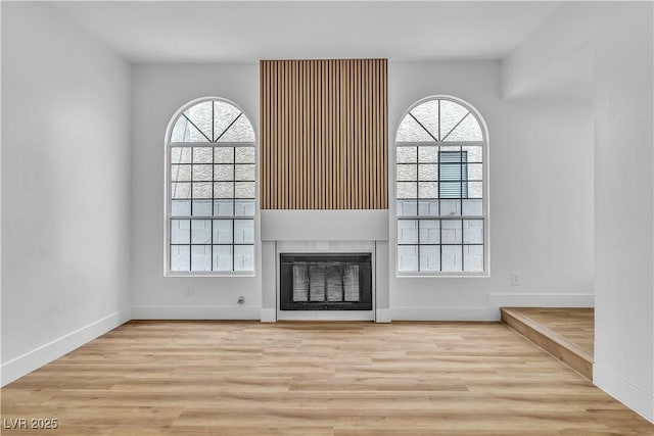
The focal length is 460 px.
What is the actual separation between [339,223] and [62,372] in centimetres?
300

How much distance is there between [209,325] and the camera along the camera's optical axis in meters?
5.11

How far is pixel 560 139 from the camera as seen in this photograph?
5.27 m

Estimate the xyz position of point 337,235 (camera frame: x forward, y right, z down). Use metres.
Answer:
(5.28, 0.12, 0.20)

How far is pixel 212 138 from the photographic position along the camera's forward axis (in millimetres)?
5480

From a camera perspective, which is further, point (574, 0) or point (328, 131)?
point (328, 131)

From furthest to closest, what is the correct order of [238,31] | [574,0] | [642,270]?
[238,31] → [574,0] → [642,270]

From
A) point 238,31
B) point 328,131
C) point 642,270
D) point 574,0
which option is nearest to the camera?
point 642,270

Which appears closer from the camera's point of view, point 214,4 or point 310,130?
point 214,4

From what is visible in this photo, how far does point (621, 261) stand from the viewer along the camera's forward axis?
2936 mm

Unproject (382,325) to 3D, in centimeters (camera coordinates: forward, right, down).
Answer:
(512, 62, 119)

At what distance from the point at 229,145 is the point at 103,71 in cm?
149

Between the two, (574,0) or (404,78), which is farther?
(404,78)

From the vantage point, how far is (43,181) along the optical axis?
12.3 feet

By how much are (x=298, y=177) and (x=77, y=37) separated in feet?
8.37

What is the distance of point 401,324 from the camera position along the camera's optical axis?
5156mm

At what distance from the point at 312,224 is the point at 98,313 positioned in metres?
2.40

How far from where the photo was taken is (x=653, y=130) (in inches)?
104

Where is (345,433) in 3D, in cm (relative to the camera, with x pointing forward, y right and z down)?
(253, 10, 118)

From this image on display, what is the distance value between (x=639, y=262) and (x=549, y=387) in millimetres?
1071

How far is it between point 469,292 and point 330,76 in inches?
116

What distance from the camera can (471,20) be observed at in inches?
165

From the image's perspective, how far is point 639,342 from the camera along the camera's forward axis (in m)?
2.75
